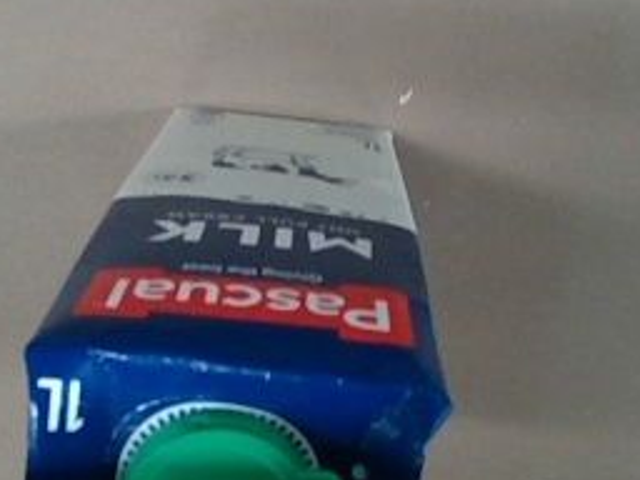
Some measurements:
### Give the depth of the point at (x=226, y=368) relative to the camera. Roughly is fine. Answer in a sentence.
The point at (x=226, y=368) sits about 15 centimeters away.

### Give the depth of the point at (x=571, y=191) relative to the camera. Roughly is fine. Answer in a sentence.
The point at (x=571, y=191) sits about 34 centimeters away.

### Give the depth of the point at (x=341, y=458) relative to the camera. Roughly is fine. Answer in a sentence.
The point at (x=341, y=458) sits about 15 centimeters away.

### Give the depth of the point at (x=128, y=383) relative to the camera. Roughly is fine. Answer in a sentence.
The point at (x=128, y=383) sits about 15 centimeters away.

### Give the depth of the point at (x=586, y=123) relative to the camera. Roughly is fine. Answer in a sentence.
The point at (x=586, y=123) sits about 33 centimeters away.

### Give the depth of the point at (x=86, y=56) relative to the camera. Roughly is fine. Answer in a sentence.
The point at (x=86, y=56) sits about 32 centimeters away.

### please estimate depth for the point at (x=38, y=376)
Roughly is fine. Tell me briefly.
15 centimeters, roughly.

